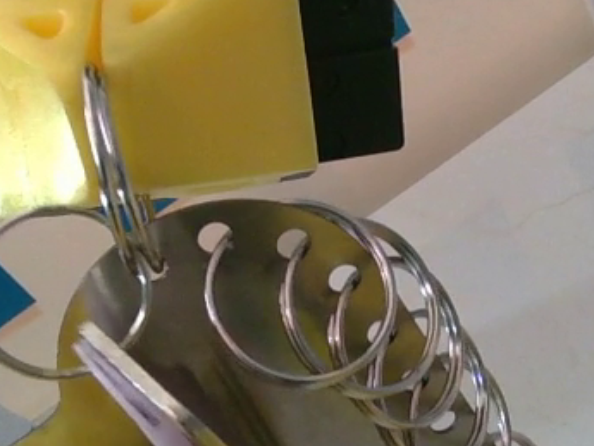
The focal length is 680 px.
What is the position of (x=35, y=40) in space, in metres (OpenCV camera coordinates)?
(-0.029, -0.020, 0.076)

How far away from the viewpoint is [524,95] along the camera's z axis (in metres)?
0.852

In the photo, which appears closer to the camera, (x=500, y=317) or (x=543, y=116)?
(x=500, y=317)

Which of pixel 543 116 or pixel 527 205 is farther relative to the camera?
pixel 543 116

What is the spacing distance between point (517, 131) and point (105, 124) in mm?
731

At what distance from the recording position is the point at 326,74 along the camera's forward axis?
0.150 metres

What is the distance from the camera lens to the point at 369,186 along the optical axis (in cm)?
84.4

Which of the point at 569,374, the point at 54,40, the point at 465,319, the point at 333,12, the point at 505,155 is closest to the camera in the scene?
the point at 54,40

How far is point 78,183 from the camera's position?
78 millimetres

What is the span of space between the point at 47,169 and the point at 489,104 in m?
0.822

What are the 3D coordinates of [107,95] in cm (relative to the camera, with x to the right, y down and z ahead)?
(-2.0, -1.3, 7.1)

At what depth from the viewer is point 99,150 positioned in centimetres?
7.2

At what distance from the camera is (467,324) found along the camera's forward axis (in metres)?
0.554

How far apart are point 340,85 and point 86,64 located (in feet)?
0.283

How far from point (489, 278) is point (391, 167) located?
28.9cm

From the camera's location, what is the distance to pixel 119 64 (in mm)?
71

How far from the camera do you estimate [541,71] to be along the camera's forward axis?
2.779 ft

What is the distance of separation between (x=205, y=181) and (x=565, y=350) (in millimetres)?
456

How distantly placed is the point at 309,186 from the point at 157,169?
748 mm

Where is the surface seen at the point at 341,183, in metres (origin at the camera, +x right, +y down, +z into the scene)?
(0.055, -0.048, 0.833)

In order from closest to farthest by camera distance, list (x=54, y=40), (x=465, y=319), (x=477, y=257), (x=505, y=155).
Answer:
(x=54, y=40), (x=465, y=319), (x=477, y=257), (x=505, y=155)

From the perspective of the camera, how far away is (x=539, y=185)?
649 mm
